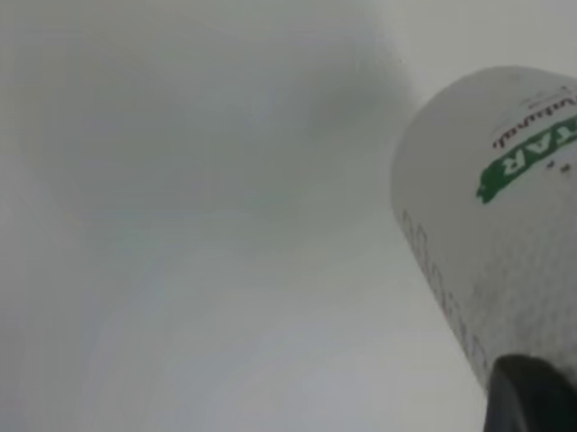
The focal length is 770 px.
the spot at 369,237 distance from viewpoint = 33.1 centimetres
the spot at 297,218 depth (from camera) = 32.5 centimetres
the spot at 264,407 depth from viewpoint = 33.2 centimetres
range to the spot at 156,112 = 31.2 centimetres
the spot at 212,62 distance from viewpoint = 31.3 centimetres
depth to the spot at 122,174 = 31.2 centimetres
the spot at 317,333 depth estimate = 33.3 centimetres
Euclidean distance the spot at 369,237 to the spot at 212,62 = 9.8 centimetres
